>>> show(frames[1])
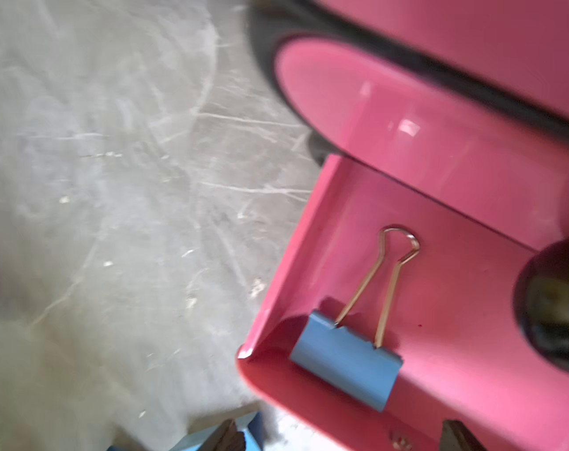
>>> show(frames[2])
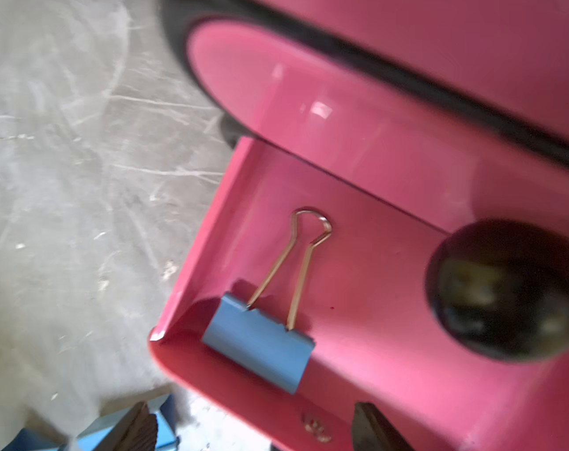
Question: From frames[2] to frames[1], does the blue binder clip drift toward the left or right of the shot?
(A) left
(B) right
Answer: (B)

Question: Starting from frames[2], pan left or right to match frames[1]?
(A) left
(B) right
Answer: (A)

